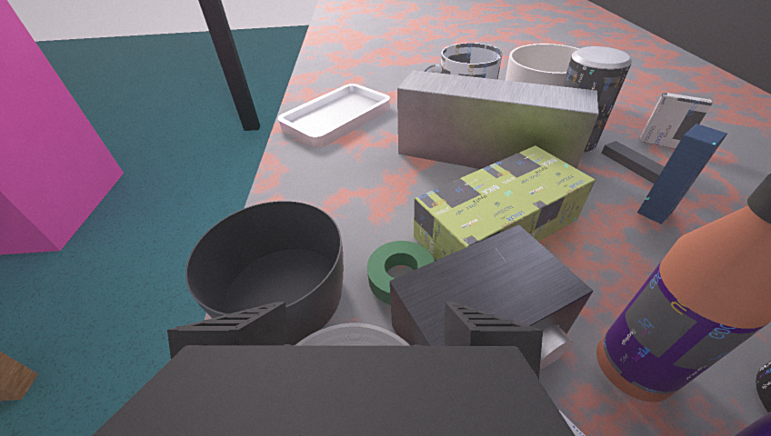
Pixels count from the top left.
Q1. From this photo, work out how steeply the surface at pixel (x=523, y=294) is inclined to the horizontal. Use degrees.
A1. about 0 deg

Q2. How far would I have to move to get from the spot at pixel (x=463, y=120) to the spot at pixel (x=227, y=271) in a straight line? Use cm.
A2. about 31.5 cm

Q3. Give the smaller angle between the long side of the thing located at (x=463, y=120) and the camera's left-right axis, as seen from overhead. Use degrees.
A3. about 22 deg

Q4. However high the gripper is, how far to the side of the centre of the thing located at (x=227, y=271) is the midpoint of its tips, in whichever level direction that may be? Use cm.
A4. about 15.4 cm

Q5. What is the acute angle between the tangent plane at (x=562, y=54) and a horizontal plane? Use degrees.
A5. about 89 deg

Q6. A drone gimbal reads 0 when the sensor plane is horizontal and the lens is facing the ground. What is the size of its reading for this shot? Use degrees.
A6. about 47 deg

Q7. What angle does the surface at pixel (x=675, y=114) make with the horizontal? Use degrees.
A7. about 90 deg

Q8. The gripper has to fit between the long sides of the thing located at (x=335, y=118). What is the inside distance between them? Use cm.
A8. about 8.8 cm

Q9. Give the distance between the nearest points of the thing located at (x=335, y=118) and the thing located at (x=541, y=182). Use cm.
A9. about 22.6 cm

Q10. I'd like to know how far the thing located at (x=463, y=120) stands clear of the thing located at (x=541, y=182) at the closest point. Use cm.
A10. about 1.3 cm

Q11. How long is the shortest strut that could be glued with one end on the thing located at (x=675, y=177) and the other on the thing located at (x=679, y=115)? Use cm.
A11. about 13.7 cm

